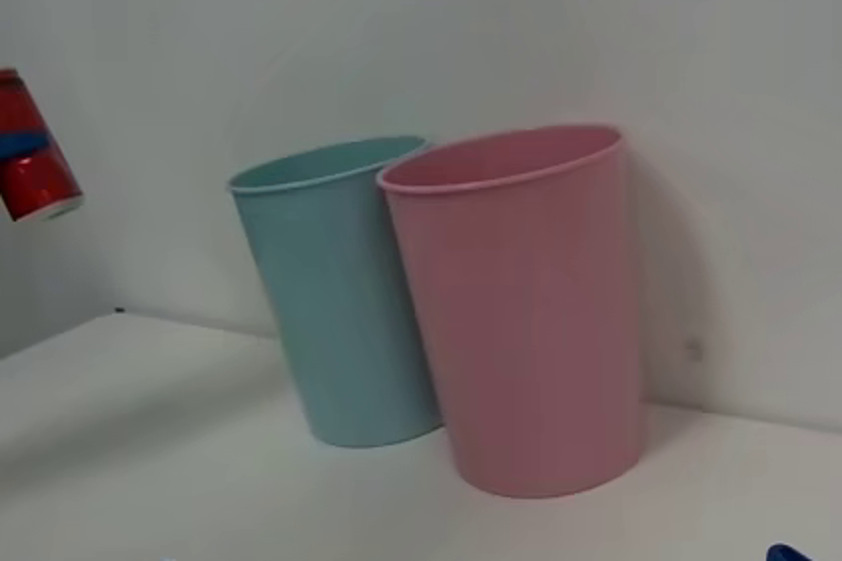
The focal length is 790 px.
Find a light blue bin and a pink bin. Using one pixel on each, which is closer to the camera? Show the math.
Light blue bin: pixel (330, 266), depth ≈ 57.5 cm
Pink bin: pixel (523, 284), depth ≈ 47.2 cm
Compare the depths: 47.2 < 57.5
Closer: pink bin
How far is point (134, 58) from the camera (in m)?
0.850
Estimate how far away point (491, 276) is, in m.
0.472
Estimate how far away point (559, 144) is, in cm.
57.1
